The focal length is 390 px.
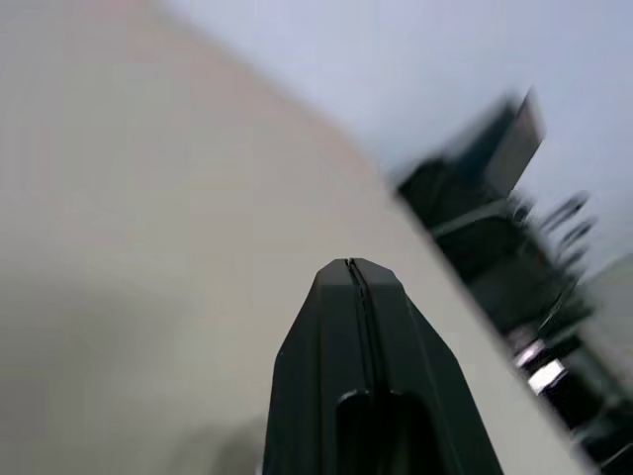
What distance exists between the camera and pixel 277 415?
0.058m

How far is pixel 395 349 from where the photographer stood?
0.062 metres

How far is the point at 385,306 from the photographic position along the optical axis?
0.070 metres

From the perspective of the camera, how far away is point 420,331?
2.68 inches

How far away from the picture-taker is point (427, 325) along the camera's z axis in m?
0.071

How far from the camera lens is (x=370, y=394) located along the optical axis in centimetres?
5.8

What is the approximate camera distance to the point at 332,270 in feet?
0.283

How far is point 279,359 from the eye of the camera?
66mm
